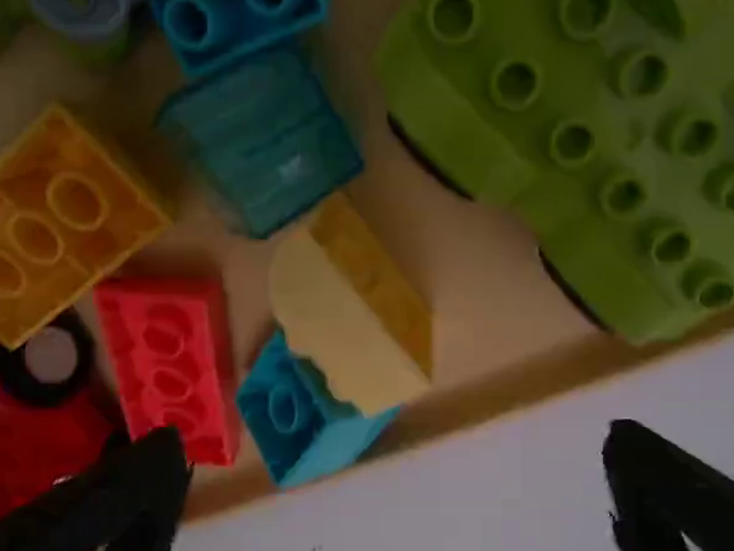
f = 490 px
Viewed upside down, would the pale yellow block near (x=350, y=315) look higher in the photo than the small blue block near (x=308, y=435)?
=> no
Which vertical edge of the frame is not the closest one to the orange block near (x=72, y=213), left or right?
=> right
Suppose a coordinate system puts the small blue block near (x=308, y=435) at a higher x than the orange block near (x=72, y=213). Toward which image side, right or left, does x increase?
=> right
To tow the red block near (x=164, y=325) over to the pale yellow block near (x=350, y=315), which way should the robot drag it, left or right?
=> right
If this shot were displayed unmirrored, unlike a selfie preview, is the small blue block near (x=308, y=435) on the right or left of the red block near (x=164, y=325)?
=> right
